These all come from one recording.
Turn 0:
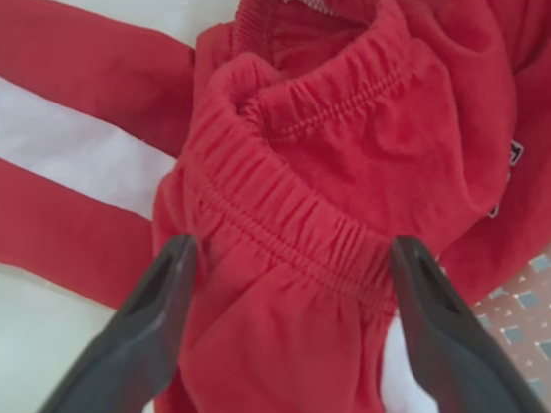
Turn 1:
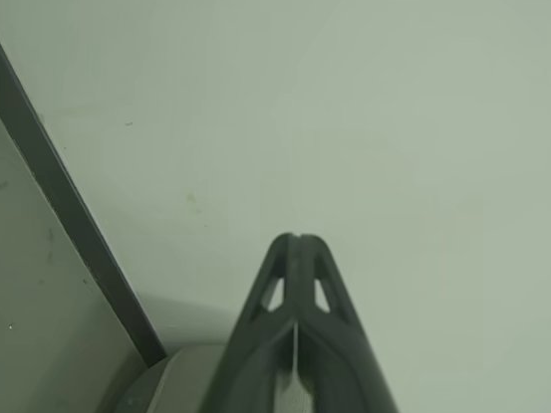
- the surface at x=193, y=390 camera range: 71 centimetres.
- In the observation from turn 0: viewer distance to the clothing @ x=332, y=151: 13 centimetres.
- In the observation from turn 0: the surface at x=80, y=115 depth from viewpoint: 17 centimetres.
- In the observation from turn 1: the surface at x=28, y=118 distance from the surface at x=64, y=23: 14 centimetres.
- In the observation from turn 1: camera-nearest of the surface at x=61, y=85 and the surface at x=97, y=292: The surface at x=61, y=85.
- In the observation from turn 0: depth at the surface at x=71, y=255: 17 centimetres.
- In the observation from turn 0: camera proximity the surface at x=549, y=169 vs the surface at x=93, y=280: The surface at x=549, y=169.
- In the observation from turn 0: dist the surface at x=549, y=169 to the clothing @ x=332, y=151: 6 centimetres.
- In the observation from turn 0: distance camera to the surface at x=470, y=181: 13 centimetres.
